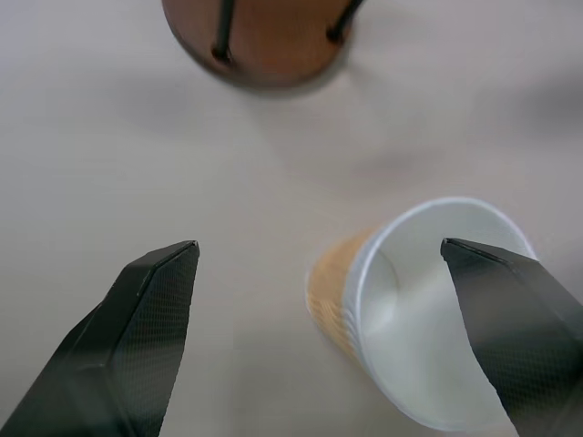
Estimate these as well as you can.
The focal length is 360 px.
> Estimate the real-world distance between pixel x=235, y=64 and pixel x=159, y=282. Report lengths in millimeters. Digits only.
155
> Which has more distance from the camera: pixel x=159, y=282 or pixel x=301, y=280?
pixel x=301, y=280
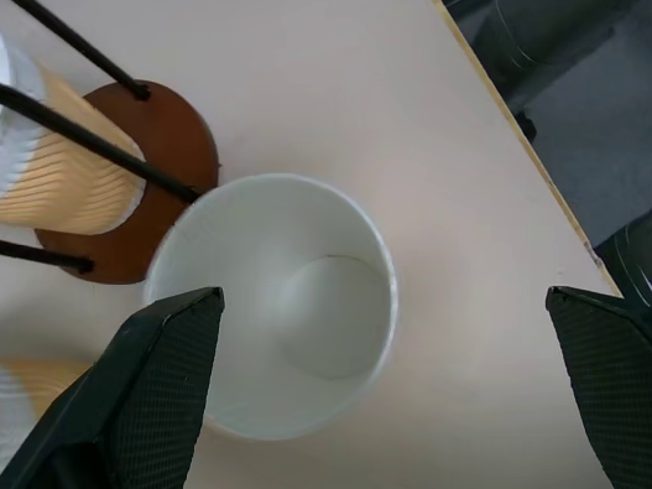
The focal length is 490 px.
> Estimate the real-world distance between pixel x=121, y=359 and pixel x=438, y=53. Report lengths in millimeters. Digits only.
213
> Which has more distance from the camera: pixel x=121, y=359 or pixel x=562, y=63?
pixel x=562, y=63
